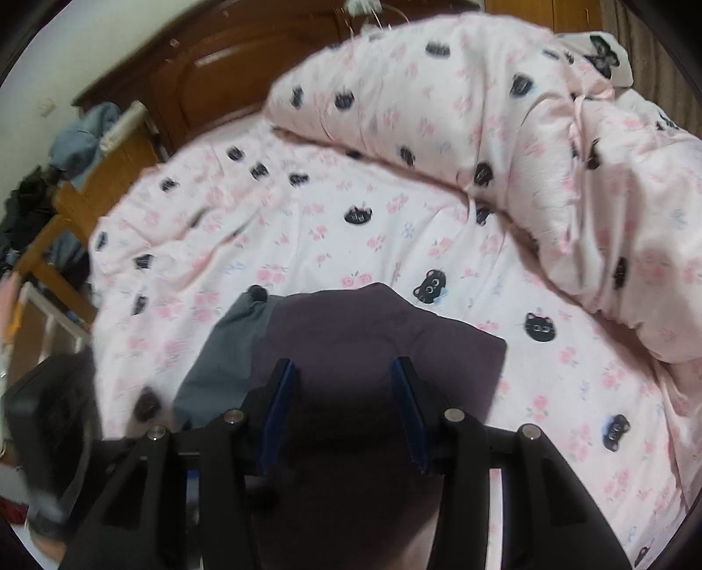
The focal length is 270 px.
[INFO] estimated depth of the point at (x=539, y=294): 20.3 cm
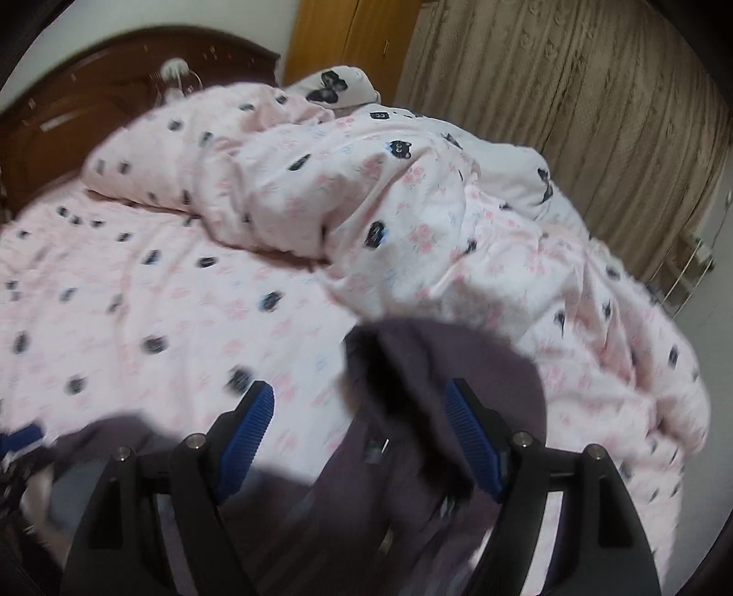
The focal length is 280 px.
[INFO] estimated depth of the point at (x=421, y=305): 29.5 cm
